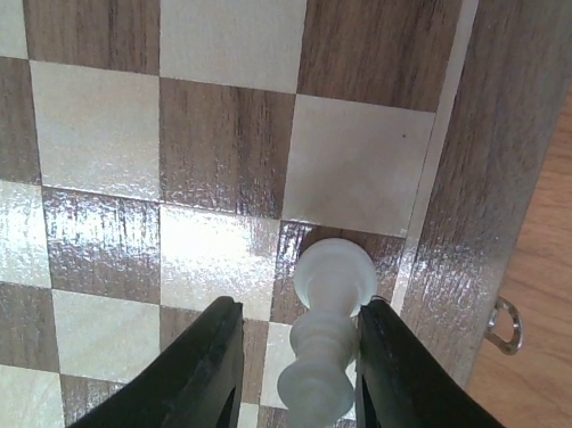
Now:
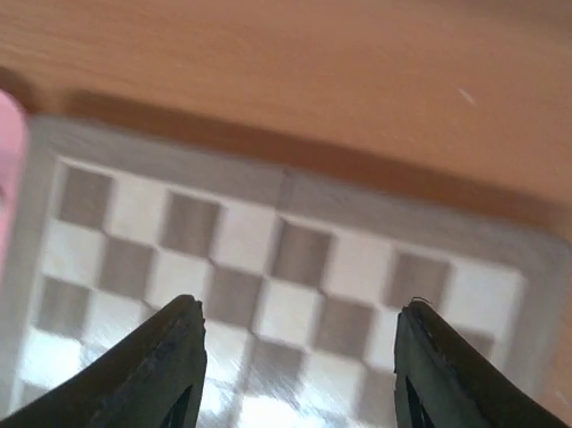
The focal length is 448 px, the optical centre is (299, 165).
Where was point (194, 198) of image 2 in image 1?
out of view
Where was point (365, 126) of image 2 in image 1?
out of view
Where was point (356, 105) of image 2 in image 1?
out of view
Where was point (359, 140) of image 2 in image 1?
out of view
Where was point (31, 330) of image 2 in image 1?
out of view
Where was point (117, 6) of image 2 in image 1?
out of view
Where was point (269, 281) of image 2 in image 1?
out of view
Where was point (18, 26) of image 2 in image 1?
out of view
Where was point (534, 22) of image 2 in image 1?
out of view
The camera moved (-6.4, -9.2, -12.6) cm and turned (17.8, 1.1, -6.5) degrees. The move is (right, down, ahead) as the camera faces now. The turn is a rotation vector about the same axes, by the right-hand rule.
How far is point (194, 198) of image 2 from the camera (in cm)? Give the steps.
Match in image 1: out of view, so can't triangulate
Depth by eye ≈ 22.8 cm
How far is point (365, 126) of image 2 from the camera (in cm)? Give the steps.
Match in image 1: out of view, so can't triangulate
Depth by eye ≈ 24.3 cm
